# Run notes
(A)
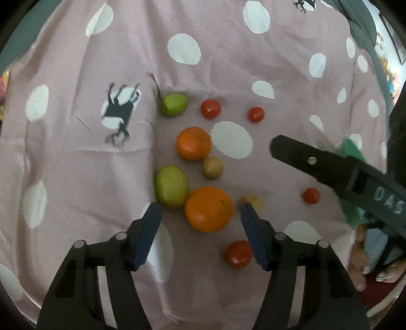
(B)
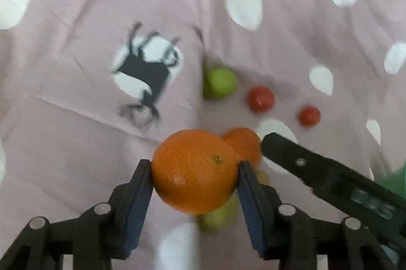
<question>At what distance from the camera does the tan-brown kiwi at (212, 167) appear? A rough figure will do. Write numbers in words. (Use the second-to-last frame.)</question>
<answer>seventeen centimetres</answer>
